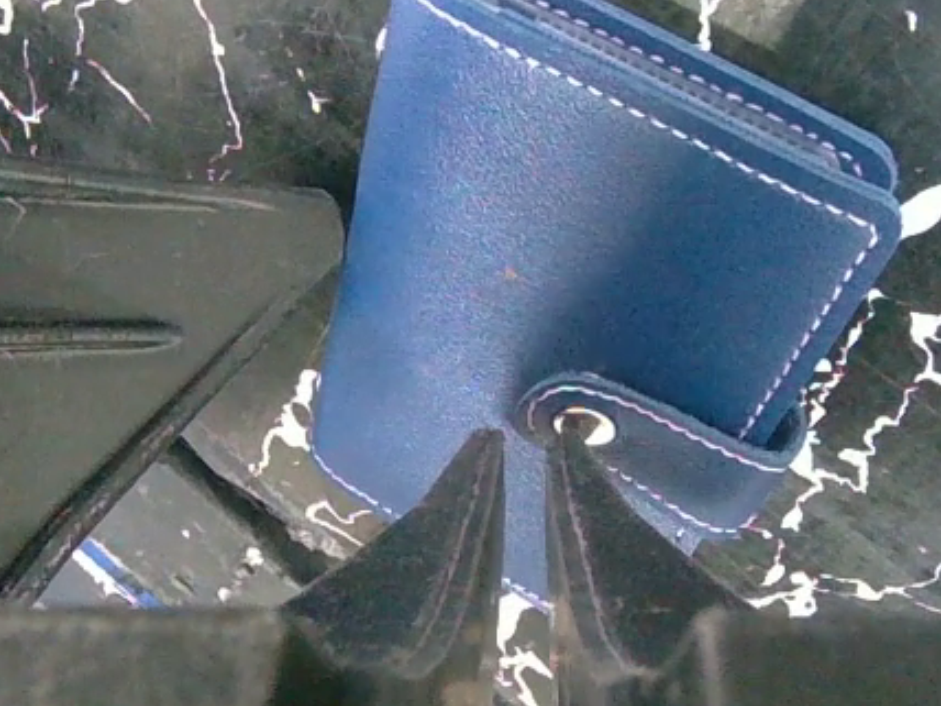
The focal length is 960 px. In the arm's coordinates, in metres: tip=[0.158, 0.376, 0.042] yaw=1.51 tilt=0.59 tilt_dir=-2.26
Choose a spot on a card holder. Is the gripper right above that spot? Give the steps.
Card holder: at (625, 214)
Spot straight below the gripper: (507, 409)
Gap right in the image ≈ 0.018 m
Gap up in the image ≈ 0.038 m
Image right, in the arm's axes = (cos(yaw), sin(yaw)) = (cos(1.51), sin(1.51)) = (0.061, 0.998)
Image up, in the arm's axes = (-sin(yaw), cos(yaw)) = (-0.998, 0.061)
Move = gap right × image right + gap up × image up = 0.018 × (0.061, 0.998) + 0.038 × (-0.998, 0.061) = (-0.037, 0.020) m
Target = tip + move = (0.158, 0.376) + (-0.037, 0.020) = (0.121, 0.396) m
Length of the move = √((-0.037)² + 0.020²) = 0.042 m
Lined up (within 0.02 m)? 0.042 ≥ 0.02, so no
